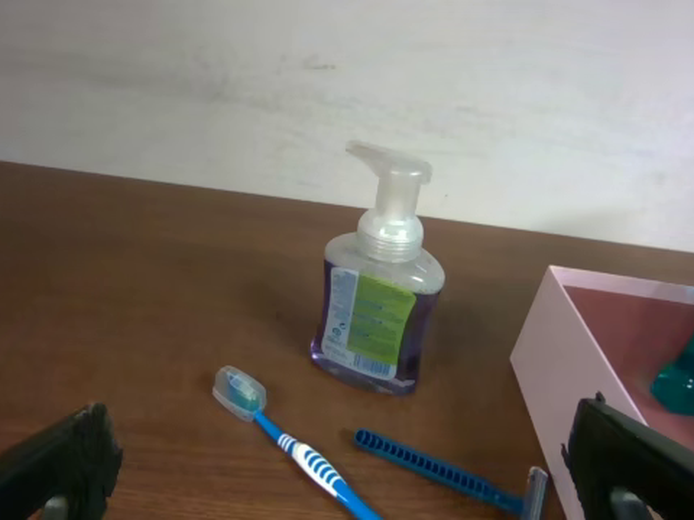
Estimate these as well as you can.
In image terms, which way, left or right, should the gripper shift to go from the blue-and-white toothbrush located at [237, 389] over to the bottle located at [382, 273]? -> Right.
If I drag the blue-and-white toothbrush located at [237, 389] straight away from the bottle located at [382, 273], which way does it move in the image, left or right? -> Left.
